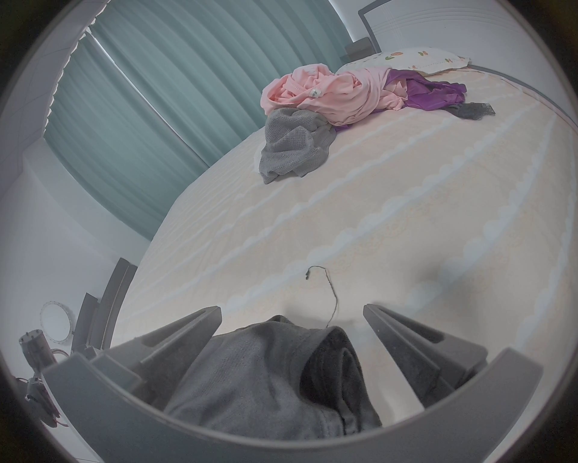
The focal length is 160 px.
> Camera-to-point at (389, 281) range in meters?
0.101
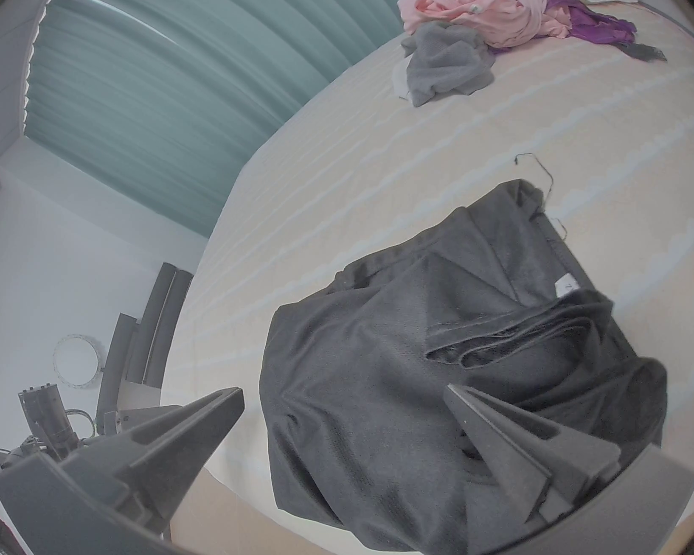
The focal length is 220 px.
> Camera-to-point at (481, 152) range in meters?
0.187
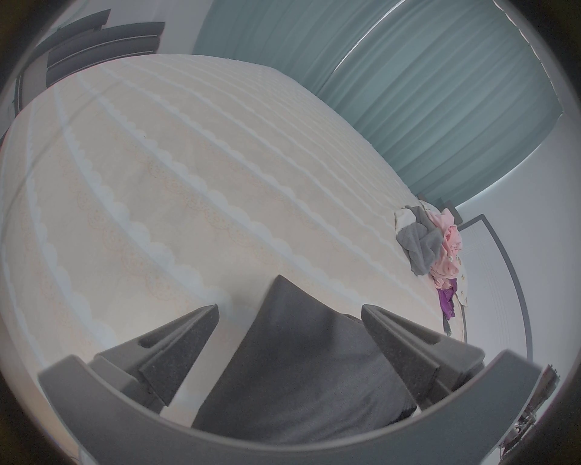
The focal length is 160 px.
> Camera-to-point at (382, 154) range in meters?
1.169
